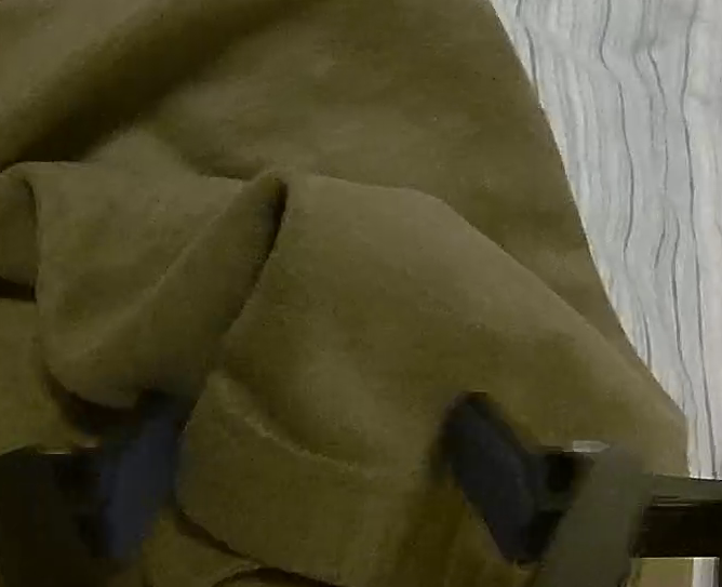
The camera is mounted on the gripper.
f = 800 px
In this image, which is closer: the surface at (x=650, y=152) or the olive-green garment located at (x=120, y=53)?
The olive-green garment located at (x=120, y=53) is the nearer one.
